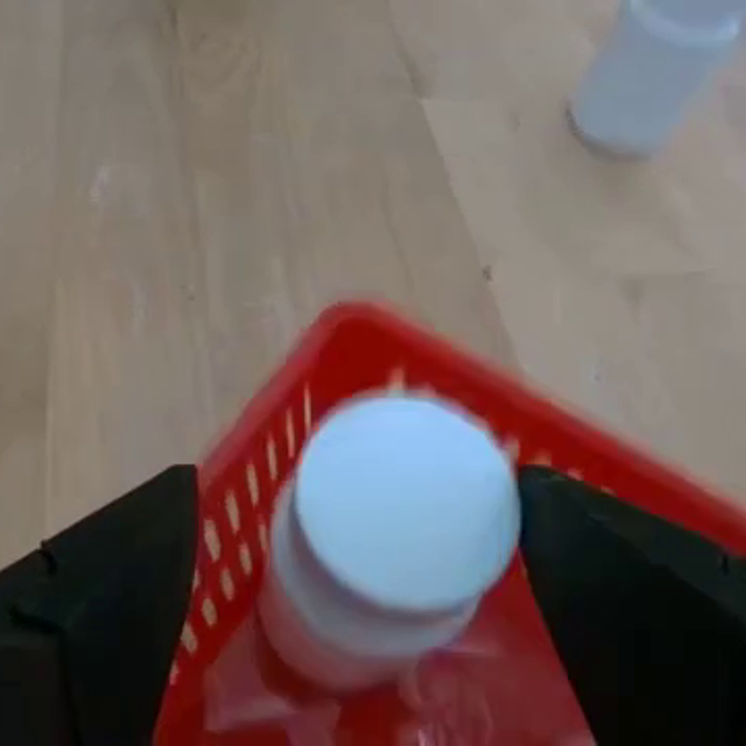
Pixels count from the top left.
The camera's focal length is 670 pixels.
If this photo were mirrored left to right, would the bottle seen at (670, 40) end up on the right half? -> no
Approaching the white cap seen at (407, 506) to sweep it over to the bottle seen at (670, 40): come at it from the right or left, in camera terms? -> left
